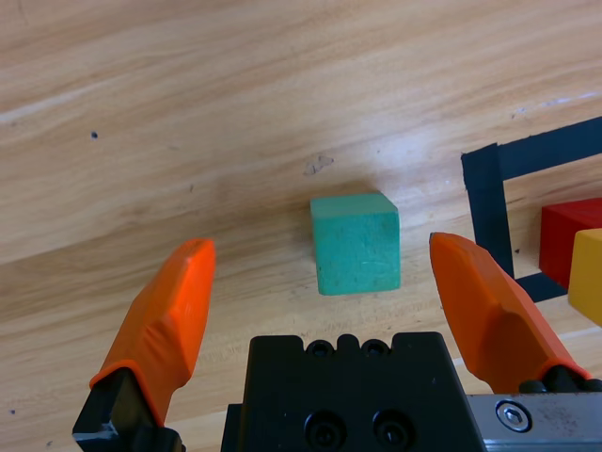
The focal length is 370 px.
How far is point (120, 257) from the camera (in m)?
0.220
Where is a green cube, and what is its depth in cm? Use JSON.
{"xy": [356, 241], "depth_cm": 17.3}
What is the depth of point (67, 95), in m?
0.192
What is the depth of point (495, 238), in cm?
21.4
